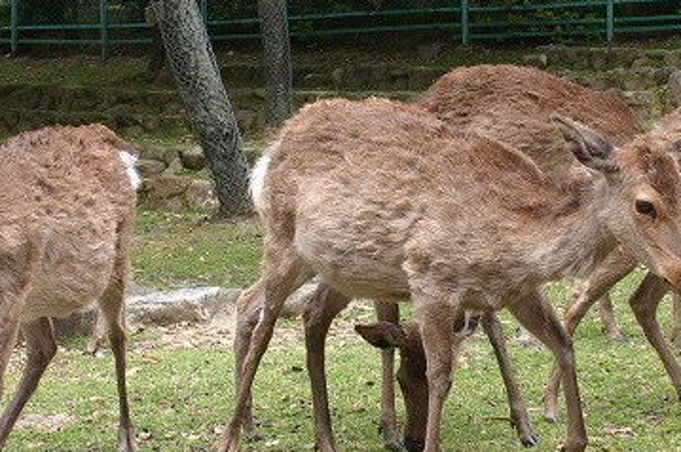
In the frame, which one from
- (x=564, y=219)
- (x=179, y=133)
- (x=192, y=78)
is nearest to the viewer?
(x=564, y=219)

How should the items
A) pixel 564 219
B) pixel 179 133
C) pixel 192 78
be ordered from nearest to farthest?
pixel 564 219, pixel 192 78, pixel 179 133

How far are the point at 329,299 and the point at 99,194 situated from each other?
4.02ft

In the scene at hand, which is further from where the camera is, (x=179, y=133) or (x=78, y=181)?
(x=179, y=133)

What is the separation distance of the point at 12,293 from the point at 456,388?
3885 millimetres

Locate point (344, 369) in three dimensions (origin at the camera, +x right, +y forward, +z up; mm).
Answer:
(22, 17045, -831)

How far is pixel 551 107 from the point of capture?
17494 millimetres

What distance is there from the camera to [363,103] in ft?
47.5

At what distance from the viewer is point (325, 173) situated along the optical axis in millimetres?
13555

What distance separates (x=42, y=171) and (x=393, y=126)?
1.65 metres

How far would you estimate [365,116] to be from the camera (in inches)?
546

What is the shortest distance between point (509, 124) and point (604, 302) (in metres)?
1.66

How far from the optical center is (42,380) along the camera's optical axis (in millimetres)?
17060

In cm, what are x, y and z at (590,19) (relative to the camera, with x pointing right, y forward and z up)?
(318, 3725, 262)

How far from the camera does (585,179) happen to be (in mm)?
12923

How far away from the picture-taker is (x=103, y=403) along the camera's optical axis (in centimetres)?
1602

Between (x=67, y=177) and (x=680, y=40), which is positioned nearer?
(x=67, y=177)

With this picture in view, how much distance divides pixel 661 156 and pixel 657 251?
1.48ft

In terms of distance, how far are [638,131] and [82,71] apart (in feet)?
76.4

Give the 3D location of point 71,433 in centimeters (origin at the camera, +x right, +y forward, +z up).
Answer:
(-136, 1481, -105)

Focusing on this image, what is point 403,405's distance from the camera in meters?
15.6

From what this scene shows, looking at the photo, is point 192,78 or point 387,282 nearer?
point 387,282

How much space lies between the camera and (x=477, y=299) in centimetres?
1287
